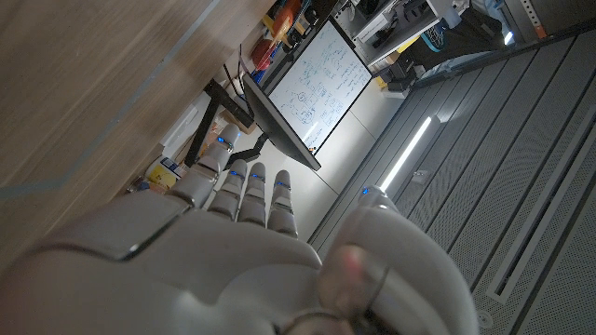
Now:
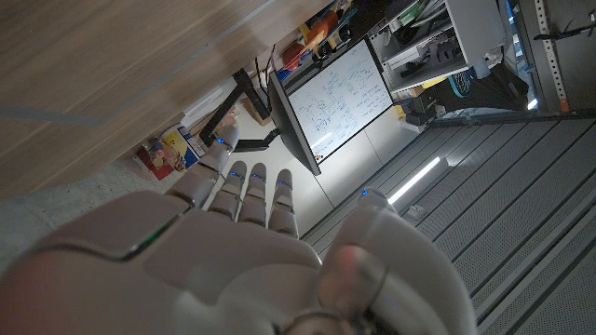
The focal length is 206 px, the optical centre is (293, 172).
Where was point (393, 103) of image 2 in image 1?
[372, 76]
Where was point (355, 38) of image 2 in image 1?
[320, 20]
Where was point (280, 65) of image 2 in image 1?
[252, 67]
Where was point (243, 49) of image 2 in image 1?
[207, 58]
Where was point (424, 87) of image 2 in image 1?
[399, 52]
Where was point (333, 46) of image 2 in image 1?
[302, 32]
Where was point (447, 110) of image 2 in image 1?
[426, 68]
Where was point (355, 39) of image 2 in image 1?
[320, 22]
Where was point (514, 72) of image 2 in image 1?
[484, 12]
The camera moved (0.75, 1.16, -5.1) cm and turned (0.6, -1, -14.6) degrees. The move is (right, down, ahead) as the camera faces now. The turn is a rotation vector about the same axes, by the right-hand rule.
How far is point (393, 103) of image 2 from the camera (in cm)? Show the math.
In image 1: (372, 76)
Lens distortion: small, but non-square pixels can throw off triangulation
Depth ~ 239.5 cm
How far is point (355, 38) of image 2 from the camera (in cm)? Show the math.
In image 1: (320, 20)
Lens distortion: small, but non-square pixels can throw off triangulation
Depth ~ 87.9 cm
